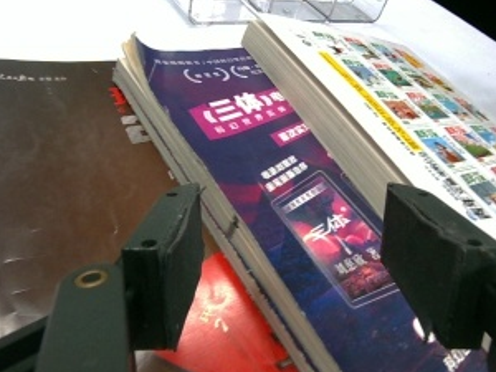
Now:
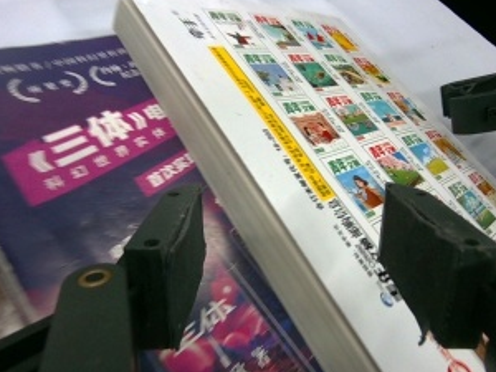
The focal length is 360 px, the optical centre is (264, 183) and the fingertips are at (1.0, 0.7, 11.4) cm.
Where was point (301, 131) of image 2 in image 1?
[390, 109]
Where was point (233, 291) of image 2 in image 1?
[348, 211]
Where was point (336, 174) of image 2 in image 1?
[421, 138]
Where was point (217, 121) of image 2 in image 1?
[333, 93]
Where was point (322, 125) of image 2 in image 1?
[406, 108]
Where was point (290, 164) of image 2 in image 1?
[386, 125]
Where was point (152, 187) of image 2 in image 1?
[282, 141]
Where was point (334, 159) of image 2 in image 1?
[418, 129]
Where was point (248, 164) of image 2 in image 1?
[358, 120]
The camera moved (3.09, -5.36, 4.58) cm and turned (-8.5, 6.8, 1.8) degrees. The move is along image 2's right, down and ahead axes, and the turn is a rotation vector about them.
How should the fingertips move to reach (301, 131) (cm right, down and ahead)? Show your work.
Same point in image 1: (390, 109)
Lens distortion: small
Without the rotation = (390, 109) rotated by (8.5, -6.8, -1.8) degrees = (345, 51)
Shift in y = 51 − 131 = -80 px
Pixels from centre = 51 − 183 = -132 px
Depth = (focal length × move down − pixels from centre × move ahead) / shift = (360 × (-5.36) − (-132) × 4.58) / (-80) = (-1929.6 − (-604.56)) / (-80) = -1325.04 / (-80) = 16.6 cm
Right of the camera = (x − centre x) × depth / focal length = (301 − 264) × 16.6 / 360 = 1.7 cm
Down from the camera = (y − centre y) × depth / focal length = (131 − 183) × 16.6 / 360 = -2.4 cm
From the fingertips = (right, down, depth) − fingertips = (1.7, -2.4, 16.6) − (1.0, 0.7, 11.4) = (0.7, -3.1, 5.2) cm
Would the fingertips close on that exact spot? no
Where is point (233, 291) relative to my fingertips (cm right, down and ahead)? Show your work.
Same point in image 1: (348, 211)
Lens distortion: small
Without the rotation = (348, 211) rotated by (8.5, -6.8, -1.8) degrees = (304, 155)
Shift in y = 155 − 291 = -136 px
Pixels from centre = 155 − 183 = -28 px
Depth = (focal length × move down − pixels from centre × move ahead) / shift = (360 × (-5.36) − (-28) × 4.58) / (-136) = (-1929.6 − (-128.24)) / (-136) = -1801.36 / (-136) = 13.2 cm
Right of the camera = (x − centre x) × depth / focal length = (233 − 264) × 13.2 / 360 = -1.1 cm
Down from the camera = (y − centre y) × depth / focal length = (291 − 183) × 13.2 / 360 = 4.0 cm
From the fingertips = (right, down, depth) − fingertips = (-1.1, 4.0, 13.2) − (1.0, 0.7, 11.4) = (-2.1, 3.3, 1.8) cm
Would the fingertips close on that exact spot? no
